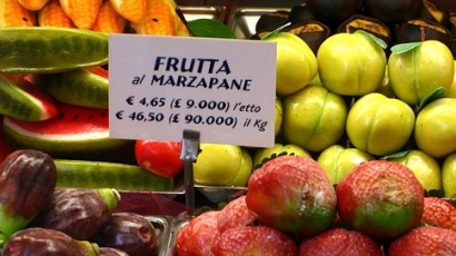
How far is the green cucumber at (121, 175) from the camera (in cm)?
85.8
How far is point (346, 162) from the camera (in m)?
0.850
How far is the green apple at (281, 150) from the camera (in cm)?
87.8
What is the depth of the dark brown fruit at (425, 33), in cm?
100.8
